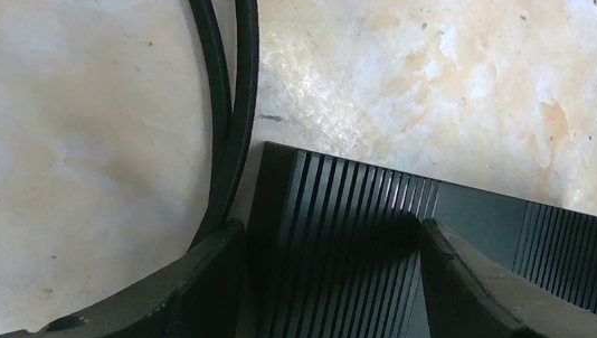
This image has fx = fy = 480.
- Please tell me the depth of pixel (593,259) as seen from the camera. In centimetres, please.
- Roughly 17.8 centimetres
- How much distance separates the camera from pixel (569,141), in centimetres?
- Roughly 20.3 centimetres
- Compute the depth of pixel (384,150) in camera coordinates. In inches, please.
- Roughly 6.8 inches
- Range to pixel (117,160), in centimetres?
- Roughly 14.2 centimetres
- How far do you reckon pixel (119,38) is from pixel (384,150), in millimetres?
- Roughly 92 millimetres
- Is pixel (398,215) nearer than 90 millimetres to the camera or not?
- No
